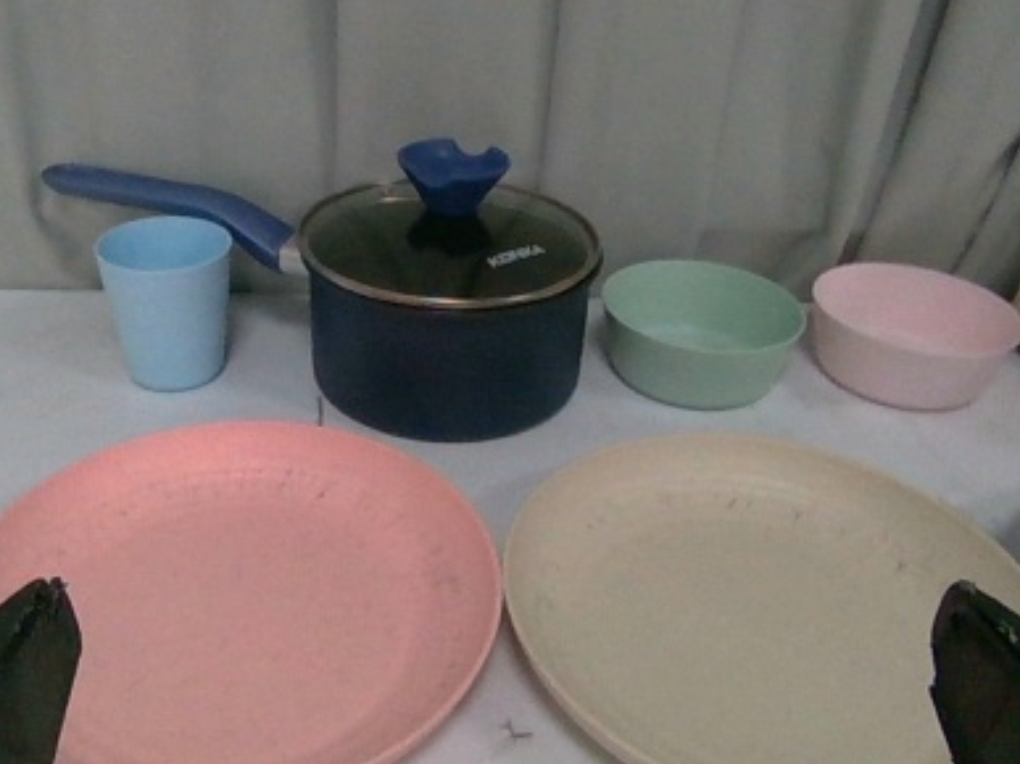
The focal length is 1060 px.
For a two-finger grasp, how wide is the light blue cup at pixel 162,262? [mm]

I'd put it at 64 millimeters.

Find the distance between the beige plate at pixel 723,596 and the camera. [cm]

Close to 46.4 centimeters.

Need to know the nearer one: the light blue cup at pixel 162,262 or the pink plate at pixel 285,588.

The closer one is the pink plate.

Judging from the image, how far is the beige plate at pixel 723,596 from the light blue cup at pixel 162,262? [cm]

~36.2 centimeters

